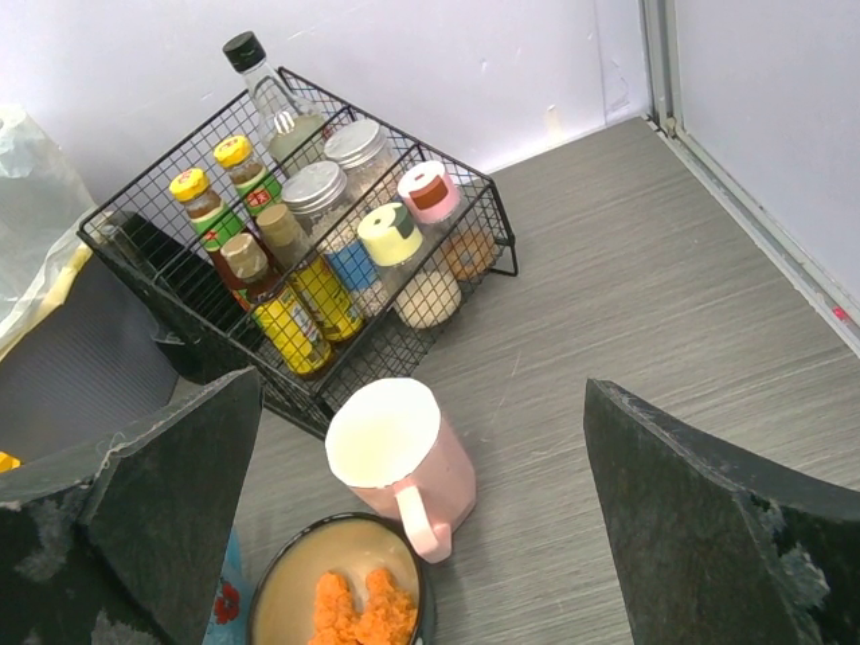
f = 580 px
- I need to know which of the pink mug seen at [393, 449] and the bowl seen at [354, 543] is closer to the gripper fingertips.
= pink mug
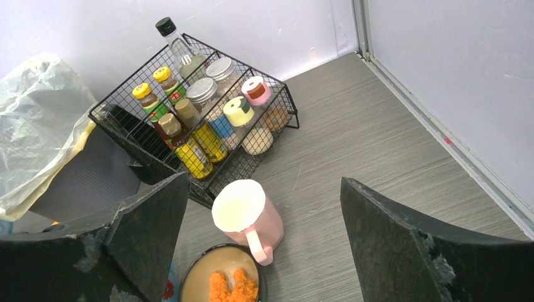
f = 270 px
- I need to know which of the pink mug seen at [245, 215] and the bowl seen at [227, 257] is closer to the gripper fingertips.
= pink mug
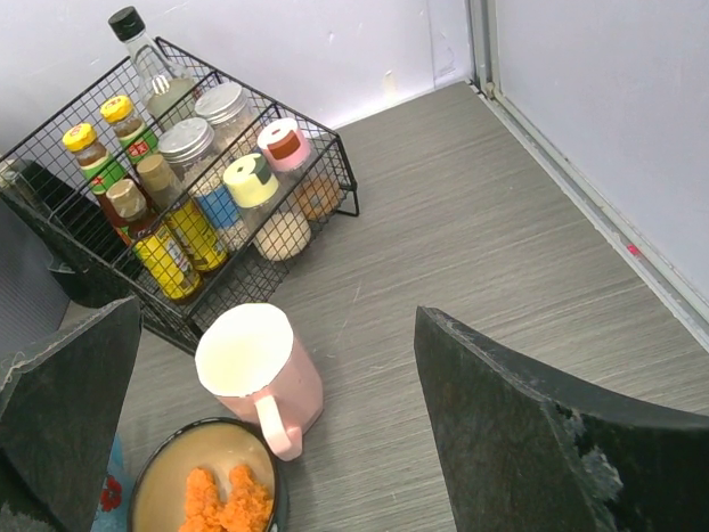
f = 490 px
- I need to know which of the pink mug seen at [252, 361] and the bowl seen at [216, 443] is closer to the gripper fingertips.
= pink mug
